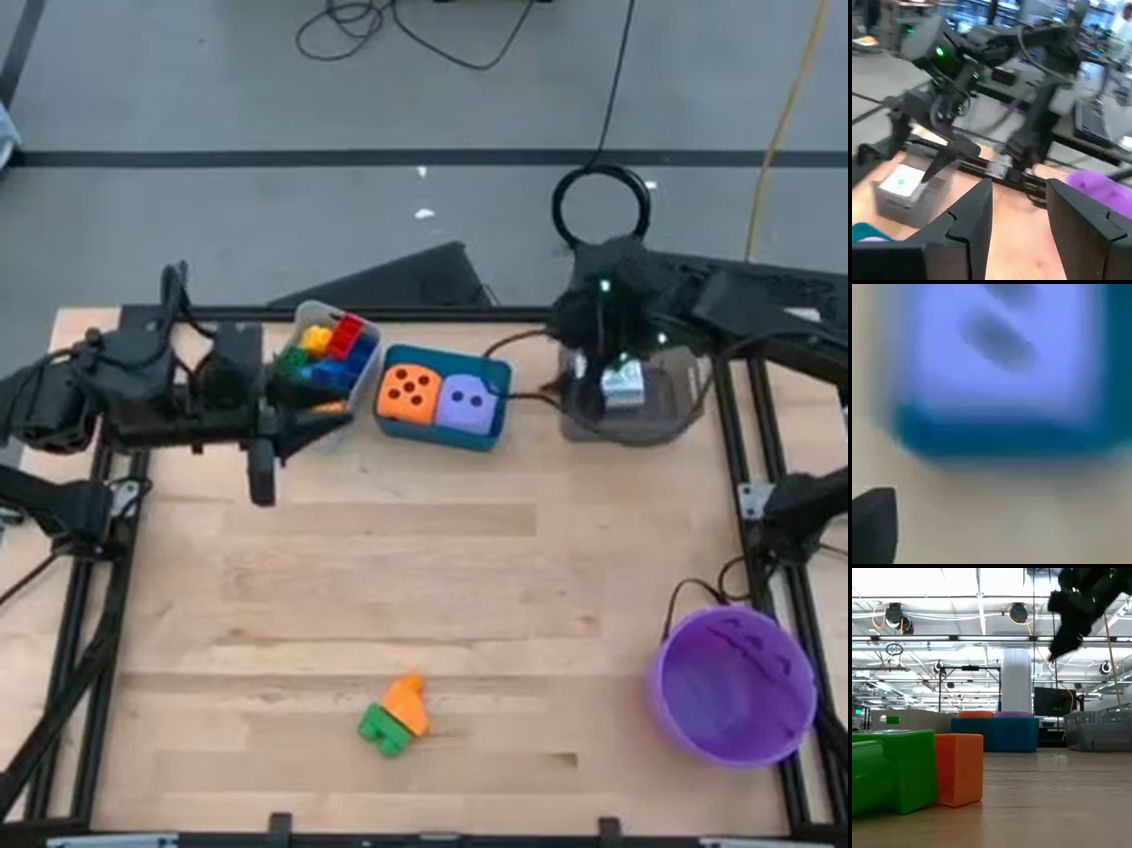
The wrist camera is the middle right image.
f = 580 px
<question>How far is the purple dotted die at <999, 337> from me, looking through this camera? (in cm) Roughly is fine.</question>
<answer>23 cm</answer>
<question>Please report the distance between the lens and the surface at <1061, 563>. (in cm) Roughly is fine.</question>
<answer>28 cm</answer>
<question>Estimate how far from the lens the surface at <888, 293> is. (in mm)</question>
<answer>323 mm</answer>
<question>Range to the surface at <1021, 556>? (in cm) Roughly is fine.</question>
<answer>29 cm</answer>
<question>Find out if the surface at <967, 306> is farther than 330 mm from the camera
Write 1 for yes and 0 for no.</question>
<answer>0</answer>
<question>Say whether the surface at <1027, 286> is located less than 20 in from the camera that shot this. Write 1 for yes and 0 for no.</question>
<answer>1</answer>
